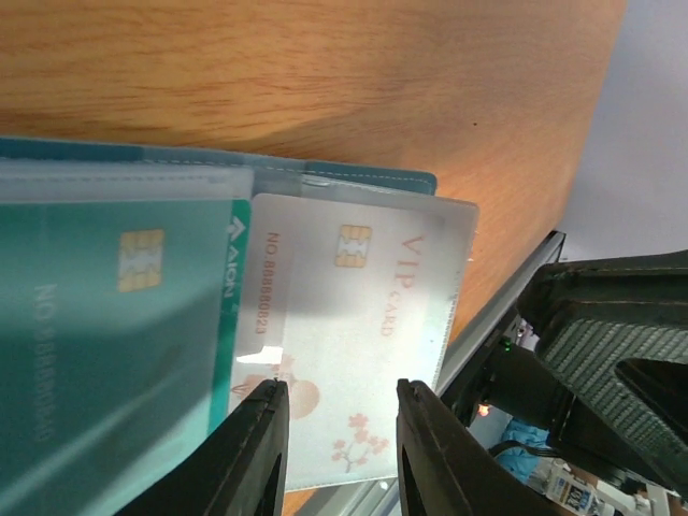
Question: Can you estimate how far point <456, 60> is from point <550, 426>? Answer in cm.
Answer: ~31.2 cm

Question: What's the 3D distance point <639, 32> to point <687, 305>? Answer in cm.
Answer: ~54.1 cm

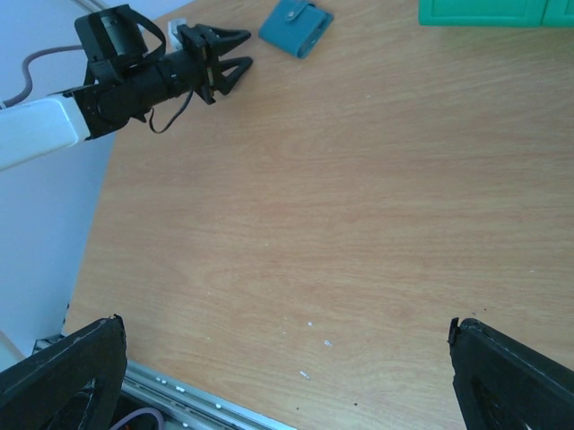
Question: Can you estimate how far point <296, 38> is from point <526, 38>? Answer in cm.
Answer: ~28.4 cm

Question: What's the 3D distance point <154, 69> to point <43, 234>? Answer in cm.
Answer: ~47.0 cm

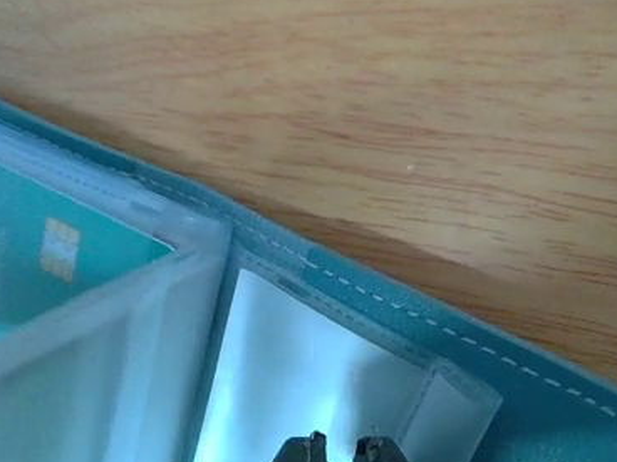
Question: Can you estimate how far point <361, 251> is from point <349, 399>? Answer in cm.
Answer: ~2.3 cm

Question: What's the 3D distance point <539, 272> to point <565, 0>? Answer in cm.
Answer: ~3.7 cm

